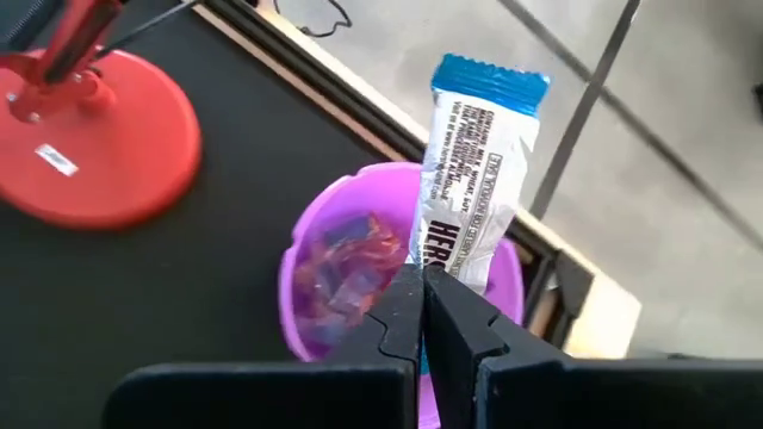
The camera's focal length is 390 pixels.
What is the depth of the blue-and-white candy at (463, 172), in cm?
11.3
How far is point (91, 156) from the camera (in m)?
0.29
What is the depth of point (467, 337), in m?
0.07
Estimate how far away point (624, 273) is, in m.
1.73
